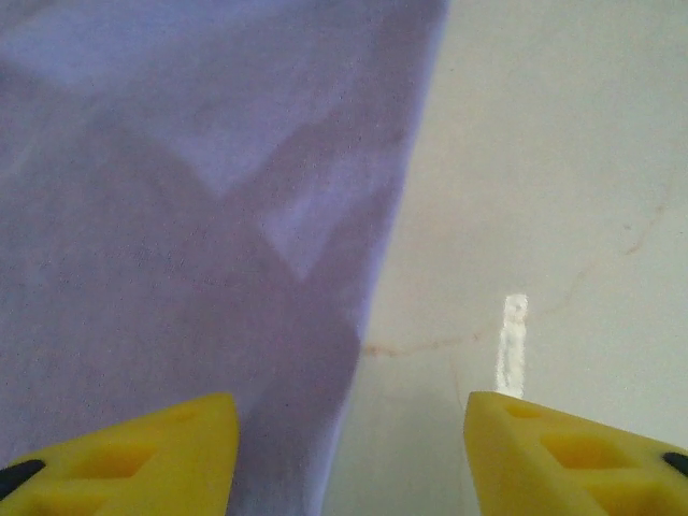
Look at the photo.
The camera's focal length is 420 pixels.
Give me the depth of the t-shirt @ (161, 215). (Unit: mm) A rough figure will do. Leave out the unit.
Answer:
122
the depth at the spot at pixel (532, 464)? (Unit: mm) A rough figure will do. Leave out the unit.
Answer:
62
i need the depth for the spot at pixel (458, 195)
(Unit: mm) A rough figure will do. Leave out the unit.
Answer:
129
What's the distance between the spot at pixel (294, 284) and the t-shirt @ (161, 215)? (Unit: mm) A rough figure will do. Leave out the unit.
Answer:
44
